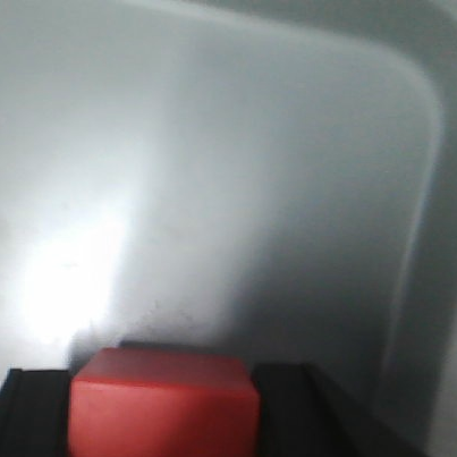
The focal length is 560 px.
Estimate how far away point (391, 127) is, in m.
0.15
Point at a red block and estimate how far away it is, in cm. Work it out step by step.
Position in the image: (162, 431)
Edge pixels: (69, 446), (254, 446)
Apparent span = 254 - 69 = 185 px
Physical span ~ 3.2 cm
Depth = focal length * physical span / apparent span = 560 * 3.2 / 185 = 9.7 cm
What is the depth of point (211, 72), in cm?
15.4
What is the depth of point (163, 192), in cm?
15.4
